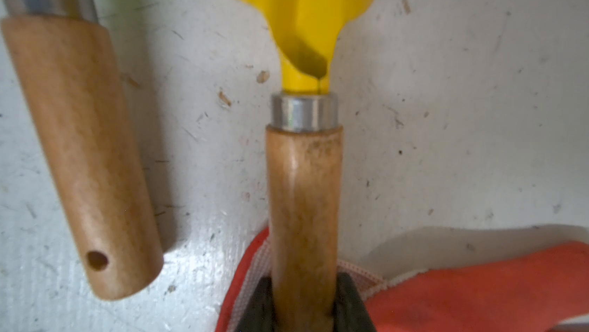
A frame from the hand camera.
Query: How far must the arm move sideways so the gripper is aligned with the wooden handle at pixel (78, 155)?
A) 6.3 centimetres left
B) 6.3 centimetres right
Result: A
